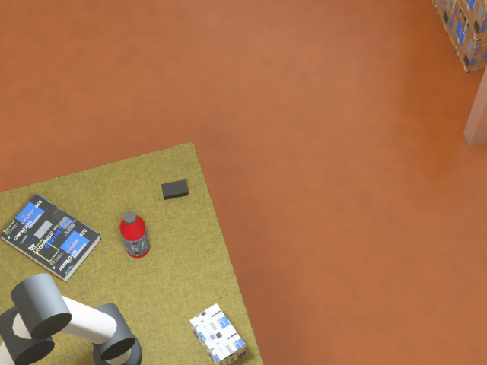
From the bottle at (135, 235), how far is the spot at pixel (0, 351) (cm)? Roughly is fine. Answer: 49
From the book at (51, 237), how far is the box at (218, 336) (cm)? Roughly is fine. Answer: 52
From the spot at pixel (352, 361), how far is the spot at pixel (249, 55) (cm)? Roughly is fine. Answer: 121
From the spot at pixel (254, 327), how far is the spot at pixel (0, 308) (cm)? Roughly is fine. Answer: 96
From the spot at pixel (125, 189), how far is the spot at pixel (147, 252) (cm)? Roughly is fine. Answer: 20
